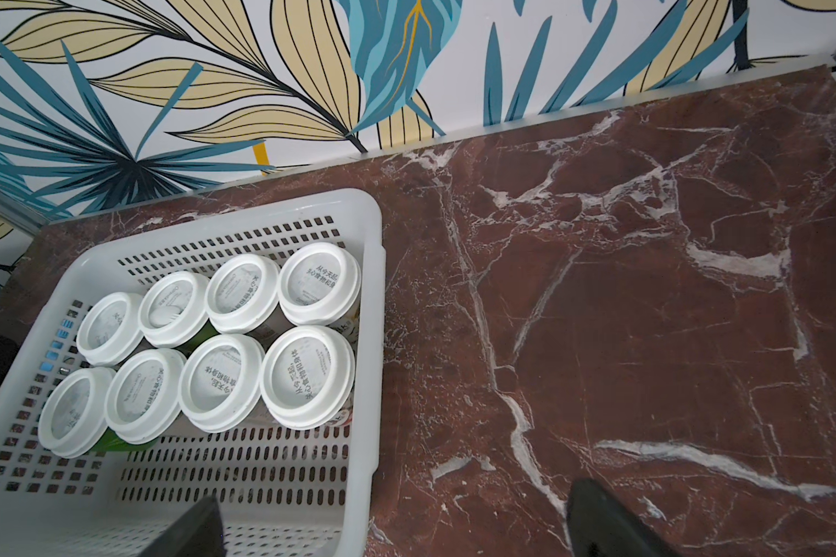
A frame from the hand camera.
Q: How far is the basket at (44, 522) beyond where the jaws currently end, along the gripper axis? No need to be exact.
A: About 13 centimetres.
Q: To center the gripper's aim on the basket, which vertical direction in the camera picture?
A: Down.
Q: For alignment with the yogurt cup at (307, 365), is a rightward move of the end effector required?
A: No.
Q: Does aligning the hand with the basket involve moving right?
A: No.
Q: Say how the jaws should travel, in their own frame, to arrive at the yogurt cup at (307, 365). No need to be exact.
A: Left: 7 centimetres, down: 9 centimetres and forward: 16 centimetres.
